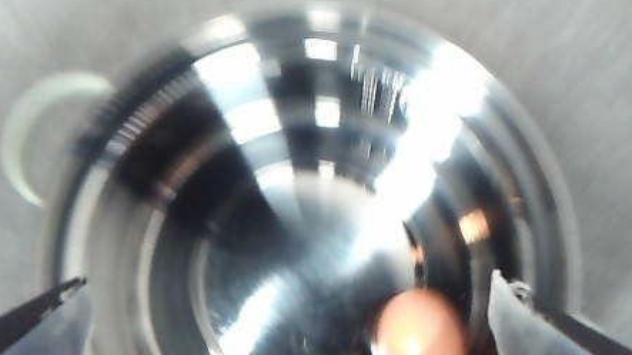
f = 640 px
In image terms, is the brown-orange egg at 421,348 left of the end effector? no
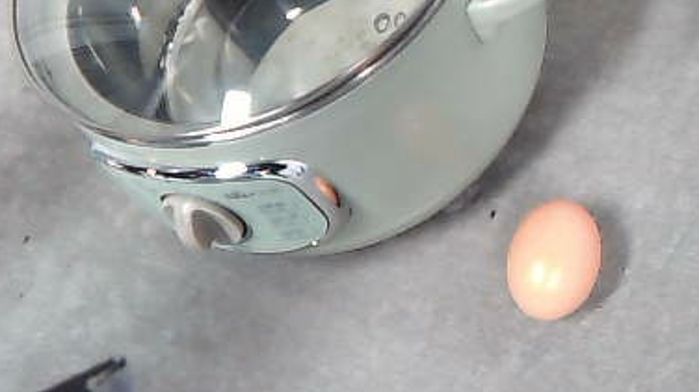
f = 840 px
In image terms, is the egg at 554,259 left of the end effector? no
